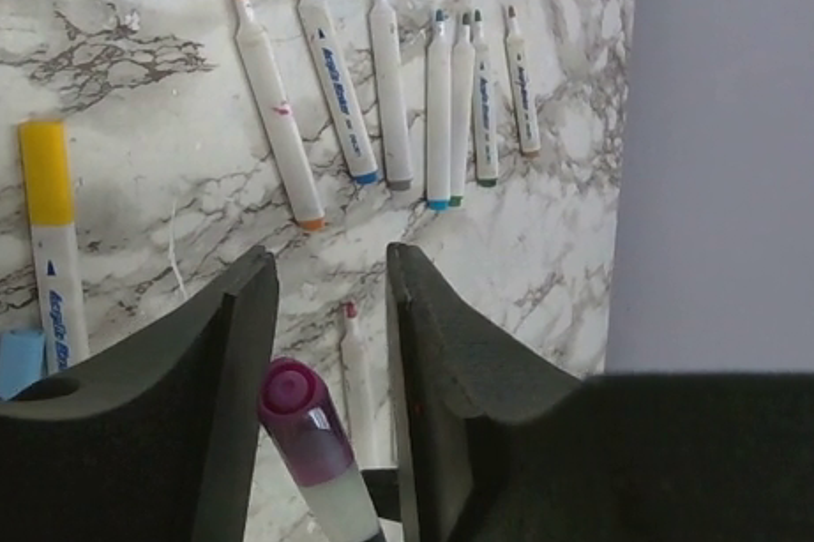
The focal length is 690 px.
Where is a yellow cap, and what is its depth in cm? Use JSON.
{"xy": [41, 136], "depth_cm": 20.1}
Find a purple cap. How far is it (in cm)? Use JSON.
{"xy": [299, 419], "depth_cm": 11.7}
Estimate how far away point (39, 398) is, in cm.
6.9
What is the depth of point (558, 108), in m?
0.550
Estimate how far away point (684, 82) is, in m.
0.698
